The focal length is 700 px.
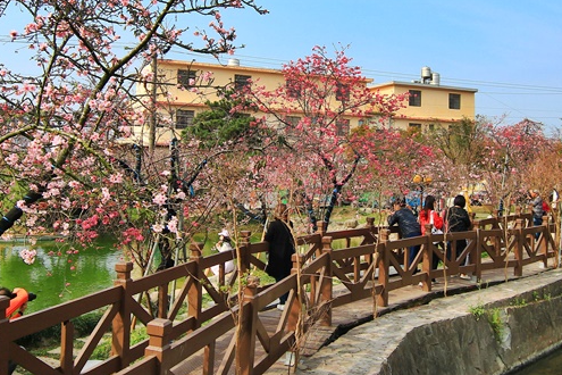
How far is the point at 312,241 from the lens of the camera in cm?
948

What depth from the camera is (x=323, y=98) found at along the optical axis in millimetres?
17279

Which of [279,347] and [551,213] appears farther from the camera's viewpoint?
[551,213]

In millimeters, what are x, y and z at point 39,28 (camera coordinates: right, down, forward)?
(-2262, -1490, 6575)

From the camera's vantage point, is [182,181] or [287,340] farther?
[182,181]

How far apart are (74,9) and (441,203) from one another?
852 inches

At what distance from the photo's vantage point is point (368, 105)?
18.8 metres

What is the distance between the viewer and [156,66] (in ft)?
31.3

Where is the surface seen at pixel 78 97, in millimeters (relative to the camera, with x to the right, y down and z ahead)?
(-2096, -947, 7327)

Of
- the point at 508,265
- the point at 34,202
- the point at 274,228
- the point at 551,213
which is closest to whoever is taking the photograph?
the point at 34,202

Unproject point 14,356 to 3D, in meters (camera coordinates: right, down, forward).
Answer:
(-1.79, 1.12, 4.89)

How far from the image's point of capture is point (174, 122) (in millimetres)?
12488

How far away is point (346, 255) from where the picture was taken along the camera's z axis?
9.67m

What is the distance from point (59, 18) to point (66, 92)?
2.78 feet

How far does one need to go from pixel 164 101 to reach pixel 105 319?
796 cm

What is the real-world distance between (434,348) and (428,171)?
837 inches

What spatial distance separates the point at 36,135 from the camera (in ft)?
22.3

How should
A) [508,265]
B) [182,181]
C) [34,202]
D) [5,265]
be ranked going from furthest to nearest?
[5,265] > [508,265] > [182,181] > [34,202]

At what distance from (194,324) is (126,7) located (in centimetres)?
347

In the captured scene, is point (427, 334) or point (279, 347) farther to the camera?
point (427, 334)

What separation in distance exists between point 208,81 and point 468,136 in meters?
30.3

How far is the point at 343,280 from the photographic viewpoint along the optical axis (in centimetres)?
991

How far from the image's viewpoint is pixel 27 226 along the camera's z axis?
9.67m
